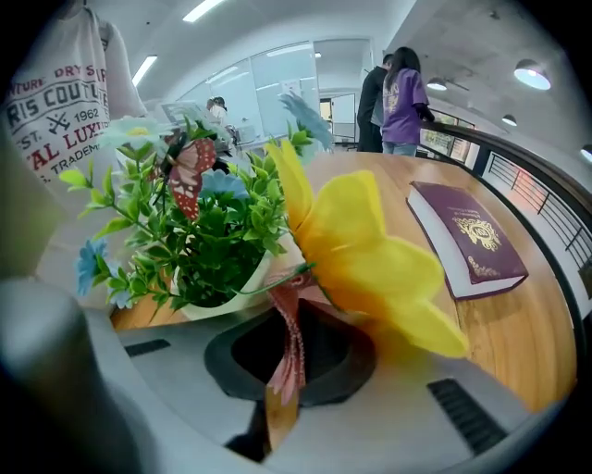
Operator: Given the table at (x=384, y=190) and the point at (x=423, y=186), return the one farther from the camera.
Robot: table at (x=384, y=190)
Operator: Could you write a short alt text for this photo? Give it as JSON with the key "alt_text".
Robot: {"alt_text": "Fisheye view of a yellow flower in front of a potted plant and a maroon book on a wooden surface, with people in the background"}
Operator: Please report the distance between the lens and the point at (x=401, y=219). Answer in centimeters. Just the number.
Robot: 21.9
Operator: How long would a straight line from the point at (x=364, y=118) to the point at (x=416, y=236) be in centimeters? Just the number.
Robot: 169.6
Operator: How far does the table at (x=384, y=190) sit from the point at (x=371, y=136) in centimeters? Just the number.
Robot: 152.0
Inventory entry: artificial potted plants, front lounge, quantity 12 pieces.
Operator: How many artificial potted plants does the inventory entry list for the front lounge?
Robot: The entry lists 12 pieces.
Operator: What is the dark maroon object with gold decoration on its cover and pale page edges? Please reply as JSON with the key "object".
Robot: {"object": "a thick hardcover book"}
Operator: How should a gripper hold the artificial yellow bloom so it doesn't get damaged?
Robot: Gently, without crushing the petals.
